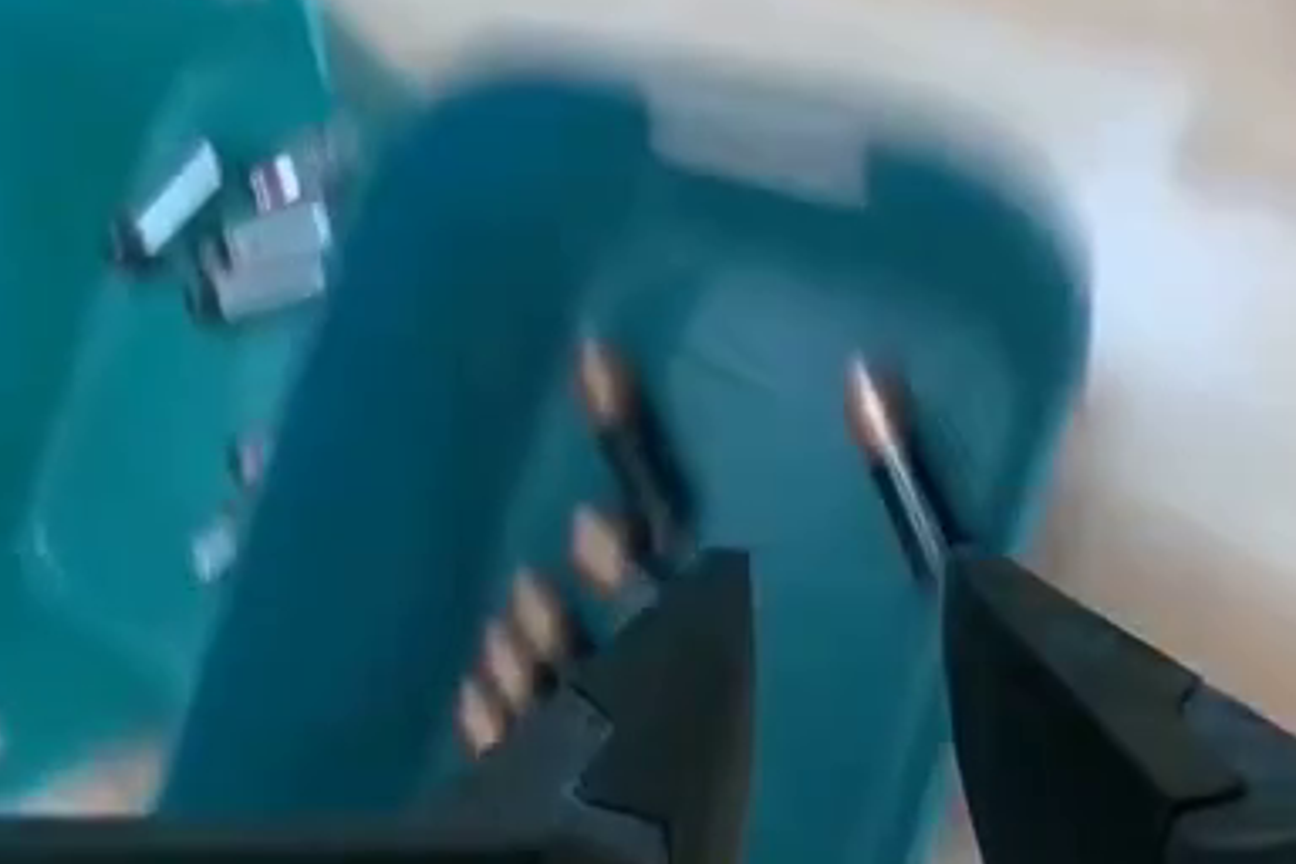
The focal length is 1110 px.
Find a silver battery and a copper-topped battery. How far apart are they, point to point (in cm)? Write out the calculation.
Silver battery: pixel (150, 231), depth ≈ 33.3 cm
Copper-topped battery: pixel (636, 450), depth ≈ 26.7 cm
Gap in the image plane ≈ 16.7 cm
Depth gap = 33.3 - 26.7 = 6.6 cm
Total distance = √(gap in the image plane² + depth gap²) = √(16.7² + 6.6²) = 18.0 cm
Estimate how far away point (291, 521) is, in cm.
21.4
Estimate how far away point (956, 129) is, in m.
0.262
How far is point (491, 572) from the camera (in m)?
0.269
